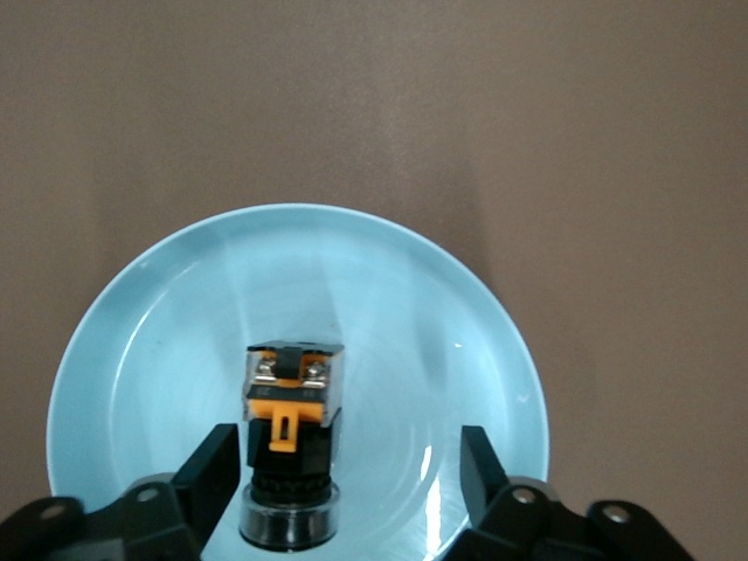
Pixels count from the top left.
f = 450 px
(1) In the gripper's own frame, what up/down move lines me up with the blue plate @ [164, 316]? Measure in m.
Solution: up 0.049
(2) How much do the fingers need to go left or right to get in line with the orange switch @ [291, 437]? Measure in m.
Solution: left 0.018
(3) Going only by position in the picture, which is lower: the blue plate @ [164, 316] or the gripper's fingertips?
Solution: the gripper's fingertips
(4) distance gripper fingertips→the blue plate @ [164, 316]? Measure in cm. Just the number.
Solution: 8.9
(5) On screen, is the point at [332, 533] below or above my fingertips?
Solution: below
